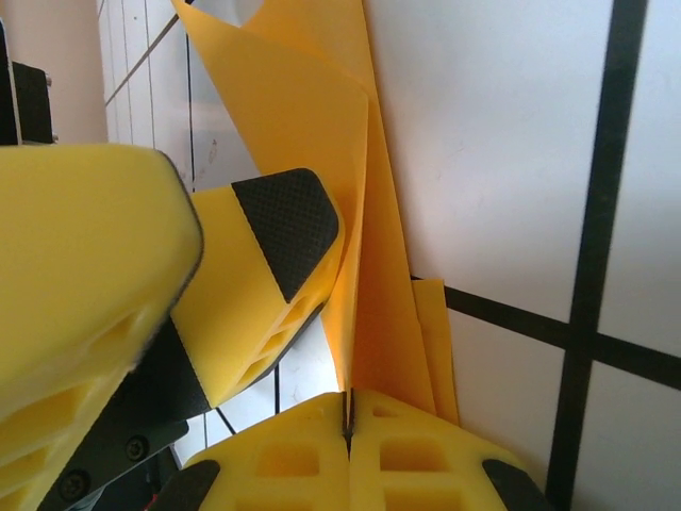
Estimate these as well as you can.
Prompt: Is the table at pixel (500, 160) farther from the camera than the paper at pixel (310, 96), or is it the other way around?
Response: The paper is further away.

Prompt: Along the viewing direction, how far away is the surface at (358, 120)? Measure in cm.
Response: The surface at (358, 120) sits about 9.2 cm away.

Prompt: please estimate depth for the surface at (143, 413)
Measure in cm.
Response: About 11.1 cm from the camera.

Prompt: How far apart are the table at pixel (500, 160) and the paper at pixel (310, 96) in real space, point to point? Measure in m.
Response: It's about 0.056 m.

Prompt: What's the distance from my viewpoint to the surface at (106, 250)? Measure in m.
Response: Looks like 0.043 m.

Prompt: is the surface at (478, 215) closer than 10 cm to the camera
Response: yes

